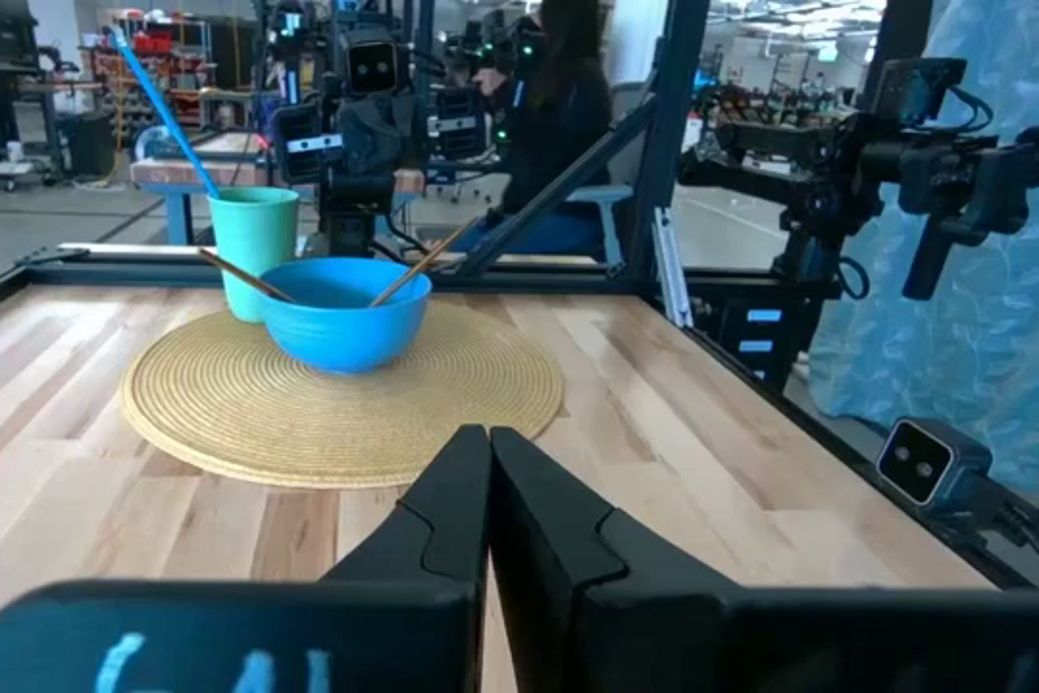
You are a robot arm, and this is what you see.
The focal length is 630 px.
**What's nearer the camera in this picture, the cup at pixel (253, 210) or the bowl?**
bowl

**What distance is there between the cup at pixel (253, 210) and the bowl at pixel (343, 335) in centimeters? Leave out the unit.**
18.8

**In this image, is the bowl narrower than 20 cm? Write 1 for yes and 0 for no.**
1

